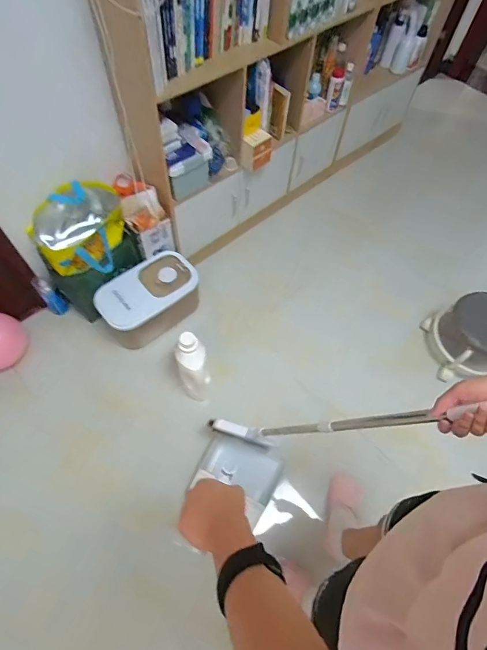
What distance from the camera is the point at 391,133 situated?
7.048ft

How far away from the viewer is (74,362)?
1.65 m

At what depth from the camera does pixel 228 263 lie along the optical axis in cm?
169.8

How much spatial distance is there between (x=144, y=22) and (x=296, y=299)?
121.0 centimetres

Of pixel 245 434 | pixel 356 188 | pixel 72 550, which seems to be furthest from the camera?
pixel 356 188

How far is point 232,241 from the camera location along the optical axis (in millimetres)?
1723

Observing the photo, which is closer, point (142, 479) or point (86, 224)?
point (86, 224)

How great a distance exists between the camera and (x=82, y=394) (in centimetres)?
165.9

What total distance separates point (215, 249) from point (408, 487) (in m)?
1.20

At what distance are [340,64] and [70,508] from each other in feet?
6.89

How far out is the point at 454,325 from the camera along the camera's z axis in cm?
138.5

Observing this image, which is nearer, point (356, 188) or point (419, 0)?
point (419, 0)

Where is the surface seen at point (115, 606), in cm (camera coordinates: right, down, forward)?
(-46.1, 101.2, 134.3)

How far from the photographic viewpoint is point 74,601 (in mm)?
1289

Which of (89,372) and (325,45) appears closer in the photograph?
(325,45)

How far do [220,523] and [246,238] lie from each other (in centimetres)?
143.1

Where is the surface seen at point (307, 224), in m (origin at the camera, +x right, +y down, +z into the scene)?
(0.335, -0.526, 1.968)

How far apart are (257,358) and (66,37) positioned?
1323 millimetres

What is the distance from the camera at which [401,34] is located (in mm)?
1671

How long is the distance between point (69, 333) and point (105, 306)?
17.84 inches

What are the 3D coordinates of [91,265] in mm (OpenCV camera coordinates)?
(-493, -192, 1212)

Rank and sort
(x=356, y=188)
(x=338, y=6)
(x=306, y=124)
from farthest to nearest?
(x=356, y=188), (x=306, y=124), (x=338, y=6)

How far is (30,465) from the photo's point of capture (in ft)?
4.83
